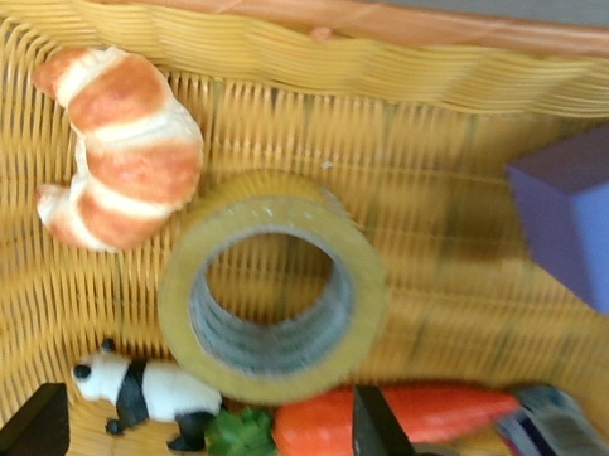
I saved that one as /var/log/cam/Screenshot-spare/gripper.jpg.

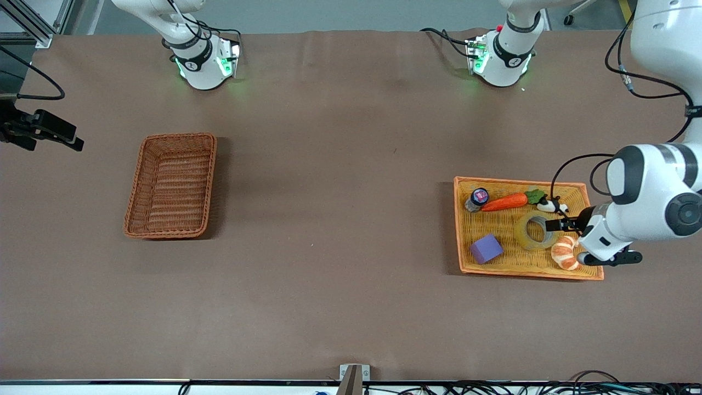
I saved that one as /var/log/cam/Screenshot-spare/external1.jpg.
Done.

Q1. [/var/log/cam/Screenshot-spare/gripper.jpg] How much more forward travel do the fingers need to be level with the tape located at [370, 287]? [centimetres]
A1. Roughly 6.8 centimetres.

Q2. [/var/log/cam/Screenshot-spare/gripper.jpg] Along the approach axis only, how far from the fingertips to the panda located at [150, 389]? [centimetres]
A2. Roughly 11.5 centimetres.

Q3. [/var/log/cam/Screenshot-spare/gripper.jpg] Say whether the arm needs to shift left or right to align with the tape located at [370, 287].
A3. Right.

